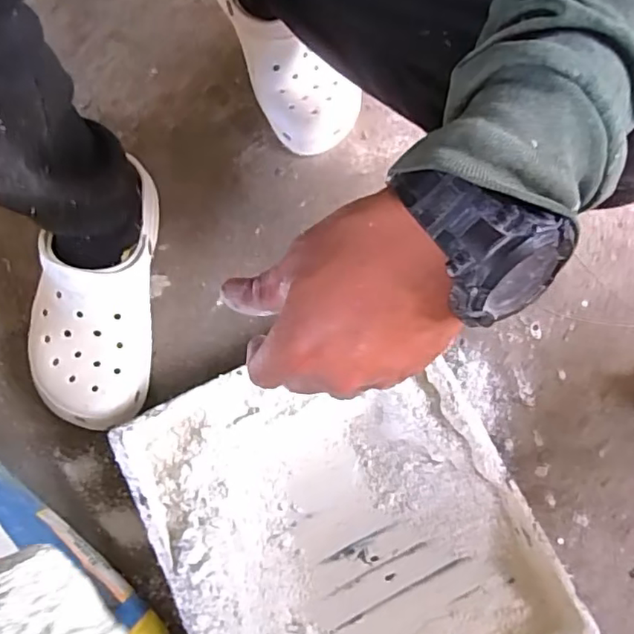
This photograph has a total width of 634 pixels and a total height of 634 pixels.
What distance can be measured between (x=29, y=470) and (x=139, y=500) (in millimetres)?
146

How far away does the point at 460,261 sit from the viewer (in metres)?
0.208

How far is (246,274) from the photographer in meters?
0.615

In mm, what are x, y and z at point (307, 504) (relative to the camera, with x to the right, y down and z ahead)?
(-9, 179, 528)

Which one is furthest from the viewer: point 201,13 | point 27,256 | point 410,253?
point 201,13

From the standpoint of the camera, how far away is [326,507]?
529 millimetres

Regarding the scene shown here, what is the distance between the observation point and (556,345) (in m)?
0.600

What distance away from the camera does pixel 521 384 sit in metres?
0.586

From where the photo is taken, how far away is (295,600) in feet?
1.589

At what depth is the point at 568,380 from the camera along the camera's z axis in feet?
1.932

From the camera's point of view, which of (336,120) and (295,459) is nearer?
(295,459)

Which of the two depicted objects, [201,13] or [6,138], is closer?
[6,138]

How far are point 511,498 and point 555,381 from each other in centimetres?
16.0

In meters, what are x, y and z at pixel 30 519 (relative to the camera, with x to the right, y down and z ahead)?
(-0.236, 0.169, 0.460)

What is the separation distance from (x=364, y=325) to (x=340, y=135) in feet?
1.506

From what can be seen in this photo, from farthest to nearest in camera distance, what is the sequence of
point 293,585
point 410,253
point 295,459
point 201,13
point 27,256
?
point 201,13, point 27,256, point 295,459, point 293,585, point 410,253

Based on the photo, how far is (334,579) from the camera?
1.628ft

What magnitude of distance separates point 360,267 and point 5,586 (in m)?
0.262

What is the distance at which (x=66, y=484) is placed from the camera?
0.532m

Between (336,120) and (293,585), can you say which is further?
(336,120)

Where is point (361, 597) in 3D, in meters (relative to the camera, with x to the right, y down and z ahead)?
(0.039, 0.249, 0.488)

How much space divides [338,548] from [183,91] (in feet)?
1.749

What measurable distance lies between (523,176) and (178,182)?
1.666ft
